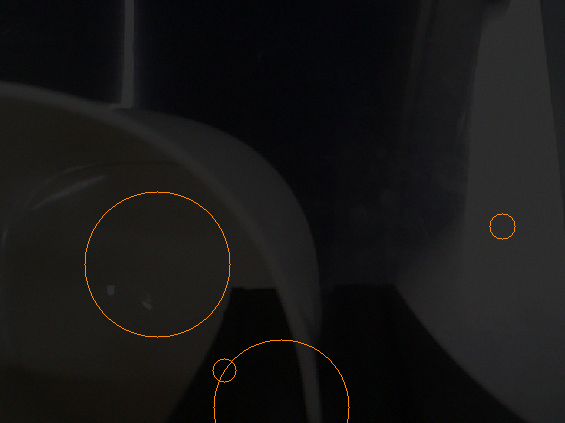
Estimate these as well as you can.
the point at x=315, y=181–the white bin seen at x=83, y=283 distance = 155 millimeters
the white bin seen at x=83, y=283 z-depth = 171 millimeters
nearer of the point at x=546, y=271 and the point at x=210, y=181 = the point at x=210, y=181
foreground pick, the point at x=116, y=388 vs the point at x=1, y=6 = the point at x=116, y=388
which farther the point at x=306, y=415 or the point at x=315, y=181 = the point at x=315, y=181
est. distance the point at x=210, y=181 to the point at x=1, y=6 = 299 millimeters
